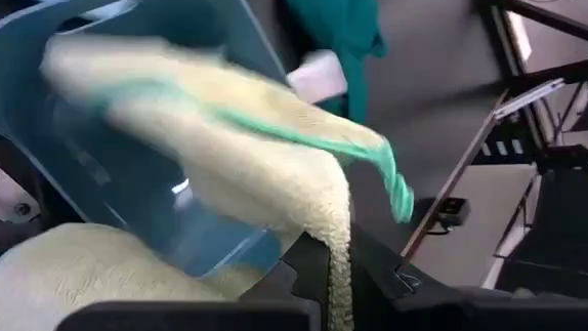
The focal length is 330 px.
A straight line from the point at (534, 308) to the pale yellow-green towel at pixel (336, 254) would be 5.4 cm long.
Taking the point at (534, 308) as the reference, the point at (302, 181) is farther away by 7.0 cm.
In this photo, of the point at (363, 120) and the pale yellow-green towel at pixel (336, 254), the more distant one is the point at (363, 120).
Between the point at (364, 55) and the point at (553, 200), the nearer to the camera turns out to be the point at (364, 55).
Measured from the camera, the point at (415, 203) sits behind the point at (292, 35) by 14.3 cm.
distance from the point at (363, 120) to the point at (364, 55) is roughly 8.8 cm
